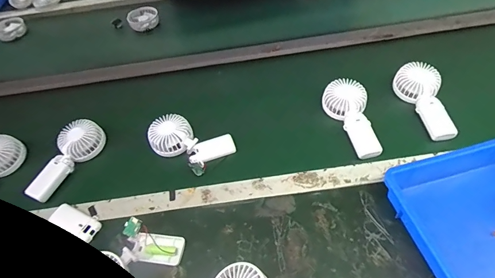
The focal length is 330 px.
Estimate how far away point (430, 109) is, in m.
0.633
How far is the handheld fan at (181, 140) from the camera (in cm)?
65.9
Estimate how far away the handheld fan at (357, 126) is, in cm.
65.4
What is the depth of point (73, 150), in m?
0.660
